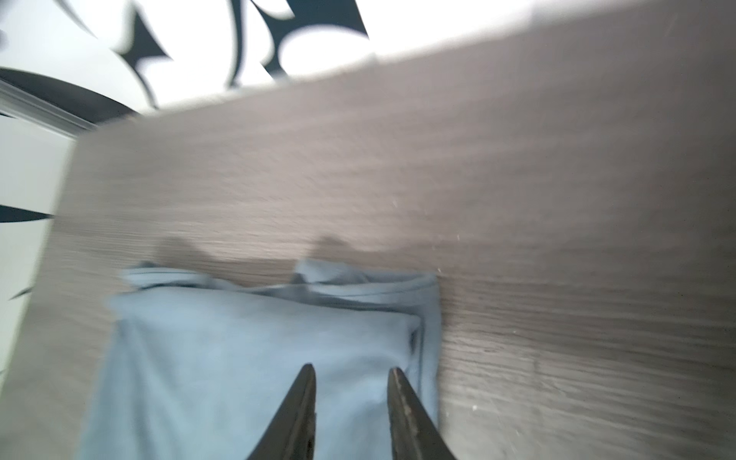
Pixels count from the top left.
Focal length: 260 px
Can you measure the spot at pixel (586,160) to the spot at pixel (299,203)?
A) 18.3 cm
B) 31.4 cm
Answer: A
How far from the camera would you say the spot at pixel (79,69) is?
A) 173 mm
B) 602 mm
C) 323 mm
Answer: C
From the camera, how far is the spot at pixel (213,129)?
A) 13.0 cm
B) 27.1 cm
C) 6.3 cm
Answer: B
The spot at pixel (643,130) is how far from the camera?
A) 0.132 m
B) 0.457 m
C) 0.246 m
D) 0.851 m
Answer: A
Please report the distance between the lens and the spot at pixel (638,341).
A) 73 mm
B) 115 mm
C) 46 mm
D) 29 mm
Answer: B
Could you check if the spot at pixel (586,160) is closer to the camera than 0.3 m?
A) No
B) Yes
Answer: B
